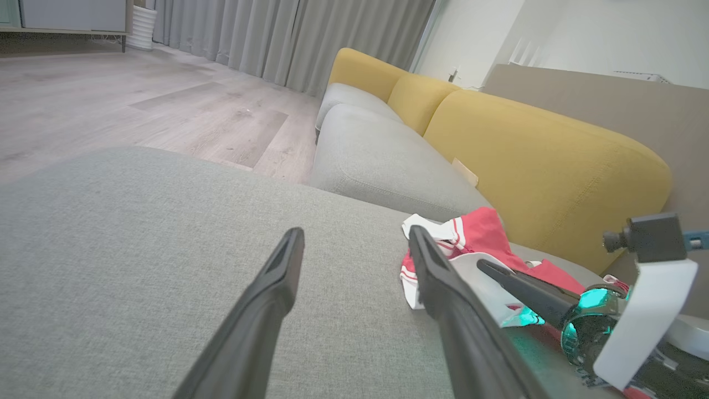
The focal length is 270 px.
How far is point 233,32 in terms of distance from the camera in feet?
10.176

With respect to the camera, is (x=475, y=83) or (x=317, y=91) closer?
(x=475, y=83)

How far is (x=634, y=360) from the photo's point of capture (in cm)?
15.2

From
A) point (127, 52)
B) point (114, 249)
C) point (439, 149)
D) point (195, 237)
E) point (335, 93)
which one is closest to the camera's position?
point (114, 249)

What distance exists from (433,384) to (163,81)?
2.490m

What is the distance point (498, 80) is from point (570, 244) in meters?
1.306

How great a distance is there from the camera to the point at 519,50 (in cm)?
167.9

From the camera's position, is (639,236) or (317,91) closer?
(639,236)

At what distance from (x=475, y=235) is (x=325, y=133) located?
0.889 meters

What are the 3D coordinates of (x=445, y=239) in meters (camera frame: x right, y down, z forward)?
(0.123, 0.038, 0.369)

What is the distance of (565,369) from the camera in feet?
0.930

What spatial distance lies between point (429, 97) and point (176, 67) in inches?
89.70

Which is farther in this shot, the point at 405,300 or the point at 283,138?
the point at 283,138

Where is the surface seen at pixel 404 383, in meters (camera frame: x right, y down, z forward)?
(0.040, 0.137, 0.213)

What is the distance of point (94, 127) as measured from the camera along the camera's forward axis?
42.21 inches

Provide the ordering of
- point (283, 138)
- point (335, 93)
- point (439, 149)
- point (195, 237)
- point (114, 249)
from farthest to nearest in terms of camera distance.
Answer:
point (335, 93), point (283, 138), point (439, 149), point (195, 237), point (114, 249)

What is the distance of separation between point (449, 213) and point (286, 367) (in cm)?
62.8

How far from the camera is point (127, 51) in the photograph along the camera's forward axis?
2.265 metres

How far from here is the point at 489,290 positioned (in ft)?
0.889

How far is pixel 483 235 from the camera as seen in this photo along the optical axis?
1.273 ft

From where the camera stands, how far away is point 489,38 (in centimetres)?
183.6

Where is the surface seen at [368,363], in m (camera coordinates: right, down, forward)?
(0.011, 0.123, 0.216)

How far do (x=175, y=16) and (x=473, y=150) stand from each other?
3701mm
